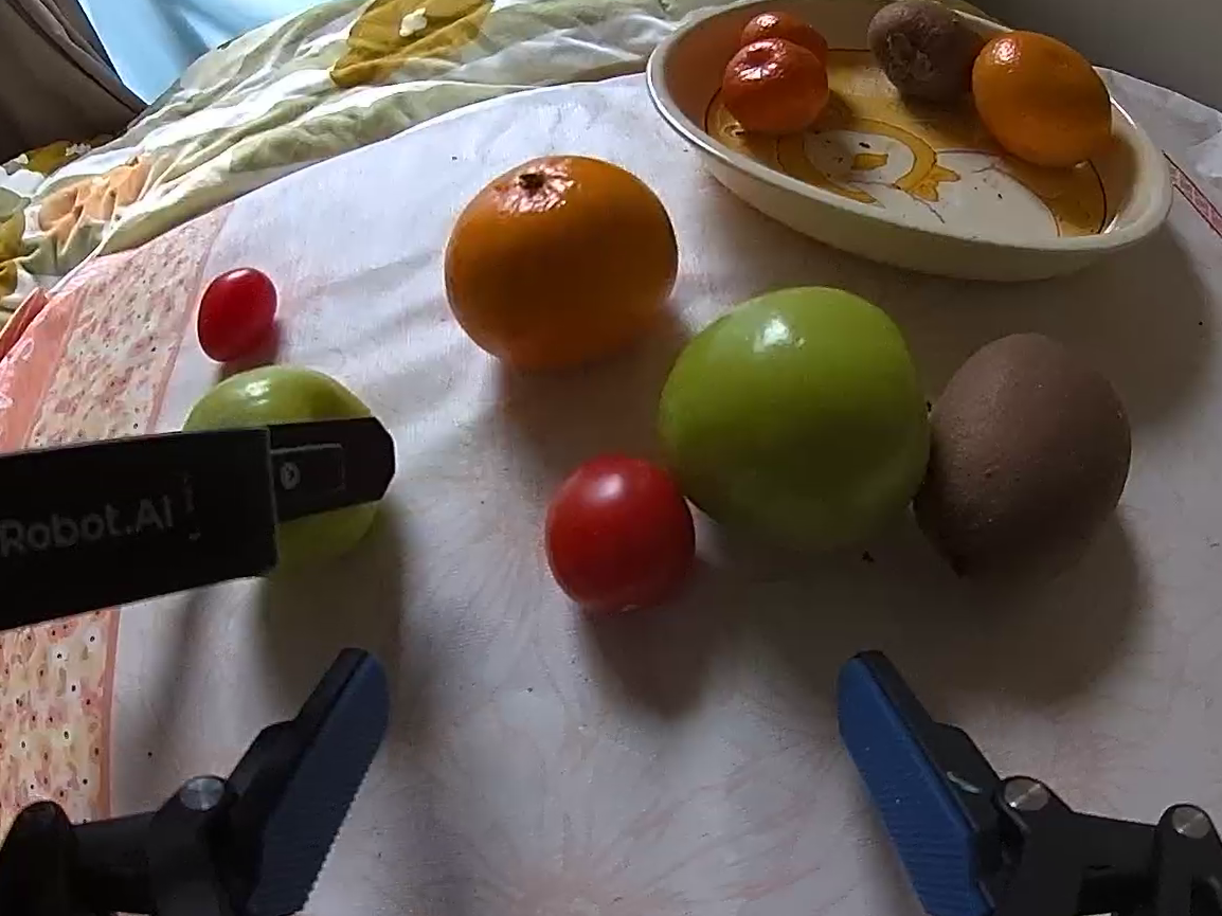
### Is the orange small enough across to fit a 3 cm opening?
no

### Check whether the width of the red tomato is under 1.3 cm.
no

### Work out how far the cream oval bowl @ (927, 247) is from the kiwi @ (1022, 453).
6.8 cm

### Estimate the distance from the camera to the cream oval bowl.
14.7 cm

